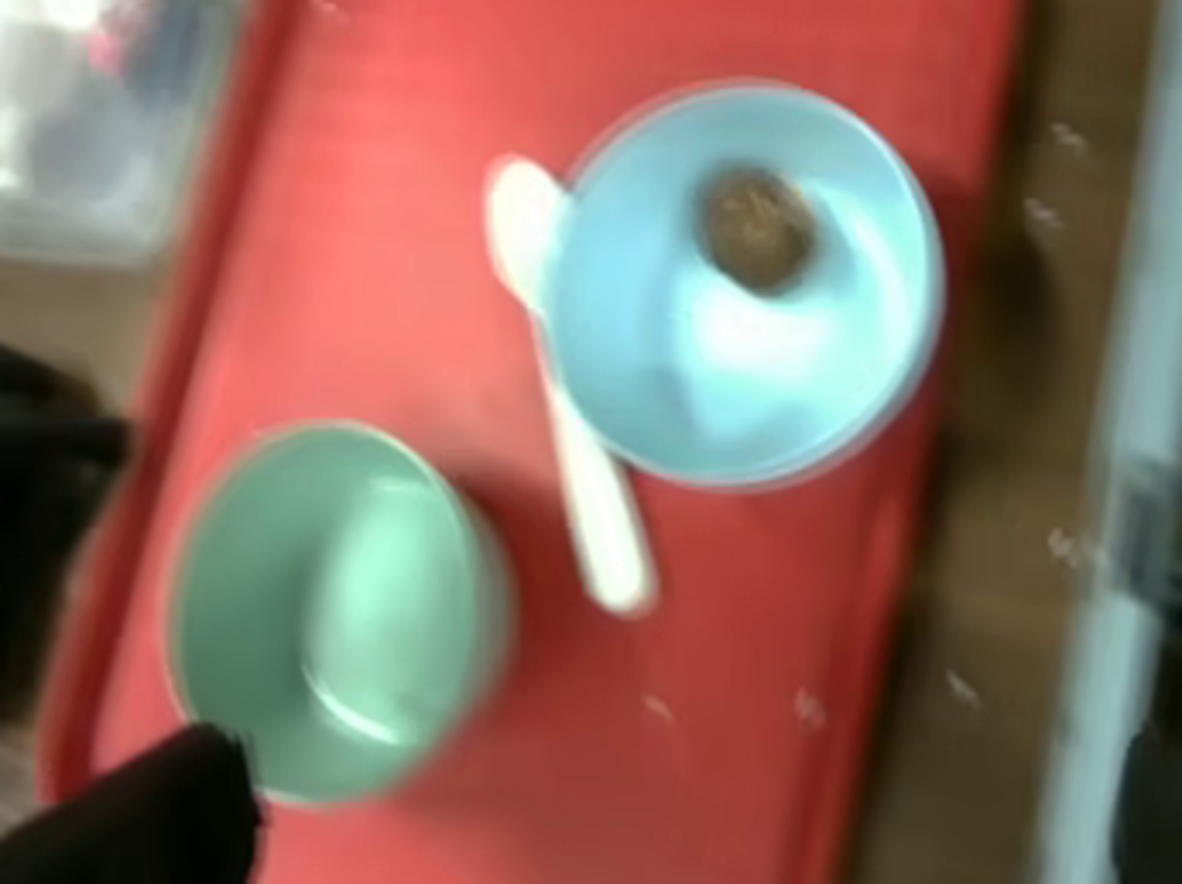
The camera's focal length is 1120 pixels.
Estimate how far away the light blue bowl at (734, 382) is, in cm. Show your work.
Actual span ≈ 12.0 cm
Edge pixels: (546, 286), (940, 286)
Span in the image = 940 - 546 = 394 px
Distance from the camera = focal length × actual span / span in the image = 1120 × 12.0 / 394 = 34.1 cm
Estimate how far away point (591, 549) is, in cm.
36.4
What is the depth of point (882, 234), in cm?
34.2
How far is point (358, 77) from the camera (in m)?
0.444
